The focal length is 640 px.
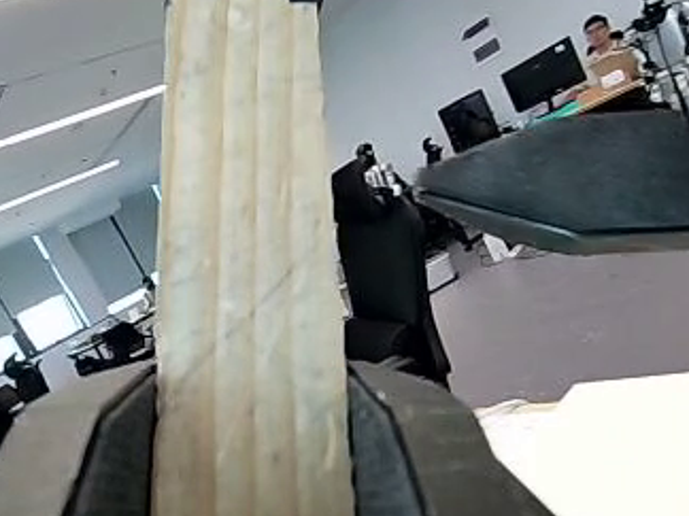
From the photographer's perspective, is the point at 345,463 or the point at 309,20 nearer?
the point at 345,463

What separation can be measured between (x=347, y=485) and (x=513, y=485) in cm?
2.5

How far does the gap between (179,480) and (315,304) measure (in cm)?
3.2

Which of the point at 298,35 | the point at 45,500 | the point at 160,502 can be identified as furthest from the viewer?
the point at 298,35

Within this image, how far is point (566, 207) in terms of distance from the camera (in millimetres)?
134

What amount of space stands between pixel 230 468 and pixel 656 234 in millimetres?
93

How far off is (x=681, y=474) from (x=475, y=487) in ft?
1.779

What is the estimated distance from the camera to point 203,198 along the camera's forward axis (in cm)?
10.1

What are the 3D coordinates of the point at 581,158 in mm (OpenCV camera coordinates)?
(46, -19, 139)

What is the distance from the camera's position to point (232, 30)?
114 mm

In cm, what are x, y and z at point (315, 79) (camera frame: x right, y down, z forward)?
(-0.5, -3.0, 11.3)

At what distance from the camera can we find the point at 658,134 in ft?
0.470

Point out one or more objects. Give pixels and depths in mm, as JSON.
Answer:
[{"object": "short bar", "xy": [243, 209], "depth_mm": 100}]

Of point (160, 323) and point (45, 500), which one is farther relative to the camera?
point (160, 323)

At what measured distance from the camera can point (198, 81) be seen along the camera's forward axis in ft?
0.359

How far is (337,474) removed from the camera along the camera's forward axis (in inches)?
3.31

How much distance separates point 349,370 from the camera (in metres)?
0.093

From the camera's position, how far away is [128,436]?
0.075 m
